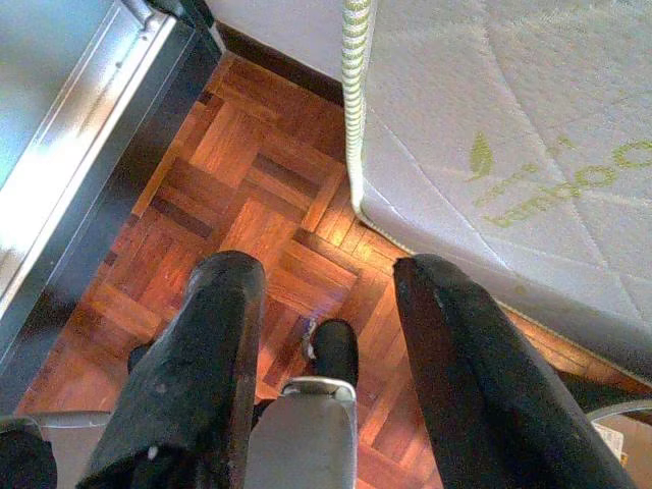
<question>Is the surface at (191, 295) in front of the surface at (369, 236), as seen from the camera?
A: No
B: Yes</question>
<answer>B</answer>
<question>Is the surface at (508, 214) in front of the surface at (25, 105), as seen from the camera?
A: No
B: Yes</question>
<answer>B</answer>
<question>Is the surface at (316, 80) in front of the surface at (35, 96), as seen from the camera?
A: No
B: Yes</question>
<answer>A</answer>
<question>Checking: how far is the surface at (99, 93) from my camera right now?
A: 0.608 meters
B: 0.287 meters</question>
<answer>A</answer>
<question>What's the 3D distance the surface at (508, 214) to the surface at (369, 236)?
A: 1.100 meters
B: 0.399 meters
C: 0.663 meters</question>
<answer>B</answer>
